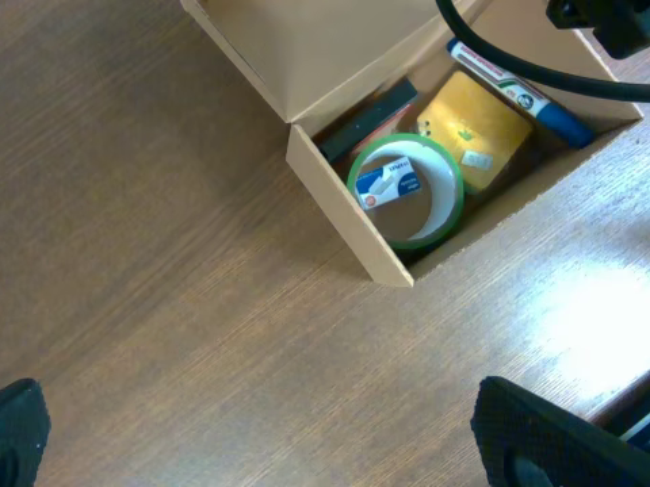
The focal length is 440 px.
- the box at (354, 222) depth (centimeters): 30.1
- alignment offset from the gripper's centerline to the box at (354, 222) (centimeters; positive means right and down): 6.0, 4.7
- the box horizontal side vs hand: right
